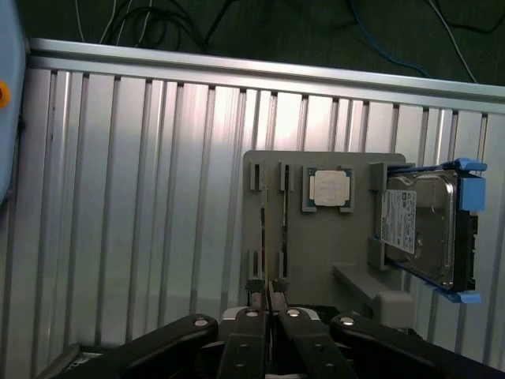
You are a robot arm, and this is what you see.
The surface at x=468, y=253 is 15.6 cm above the work surface.
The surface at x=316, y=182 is 2.3 cm above the work surface.
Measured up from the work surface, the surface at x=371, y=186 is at 1.5 cm.
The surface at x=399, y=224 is 7.6 cm above the work surface.
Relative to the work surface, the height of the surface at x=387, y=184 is 4.7 cm.
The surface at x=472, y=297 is 16.5 cm above the work surface.
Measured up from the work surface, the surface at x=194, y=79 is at 0.0 cm.
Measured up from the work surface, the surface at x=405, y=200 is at 8.8 cm.
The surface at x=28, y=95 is 0.0 cm above the work surface.
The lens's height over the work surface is 39.7 cm.
